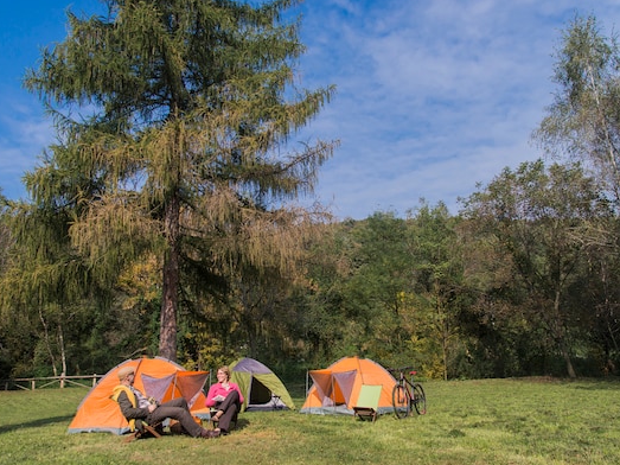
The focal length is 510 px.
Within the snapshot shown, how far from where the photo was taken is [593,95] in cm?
1758

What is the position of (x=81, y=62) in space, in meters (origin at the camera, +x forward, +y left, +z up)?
(10.96, 4.84, 3.61)

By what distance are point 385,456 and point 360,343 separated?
852 inches

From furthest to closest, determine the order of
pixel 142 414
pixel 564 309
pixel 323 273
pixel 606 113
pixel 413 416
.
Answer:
pixel 323 273 > pixel 564 309 > pixel 606 113 > pixel 413 416 > pixel 142 414

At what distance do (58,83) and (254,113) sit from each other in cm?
431

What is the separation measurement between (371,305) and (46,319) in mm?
17478

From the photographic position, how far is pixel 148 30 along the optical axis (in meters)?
11.1

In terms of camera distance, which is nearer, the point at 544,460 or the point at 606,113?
the point at 544,460

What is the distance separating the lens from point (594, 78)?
17.8m

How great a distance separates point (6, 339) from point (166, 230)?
70.6 ft

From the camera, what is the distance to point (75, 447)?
6.88 metres

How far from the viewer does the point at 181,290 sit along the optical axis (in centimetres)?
1320

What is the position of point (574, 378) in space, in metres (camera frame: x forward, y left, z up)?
(20.86, -11.11, -6.16)

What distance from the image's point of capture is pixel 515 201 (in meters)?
21.9

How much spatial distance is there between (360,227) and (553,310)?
2158 centimetres

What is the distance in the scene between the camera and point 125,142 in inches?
423

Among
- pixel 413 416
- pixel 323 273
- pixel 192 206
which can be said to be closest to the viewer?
pixel 413 416

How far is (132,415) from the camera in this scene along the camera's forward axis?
7266 millimetres

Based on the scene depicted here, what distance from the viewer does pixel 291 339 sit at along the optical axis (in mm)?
25313

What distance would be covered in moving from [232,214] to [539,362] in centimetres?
2152

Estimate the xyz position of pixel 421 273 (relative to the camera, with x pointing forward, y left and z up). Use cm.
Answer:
(2804, -622, -228)

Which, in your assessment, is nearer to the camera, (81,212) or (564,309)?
(81,212)

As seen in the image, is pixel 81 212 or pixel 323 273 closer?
pixel 81 212
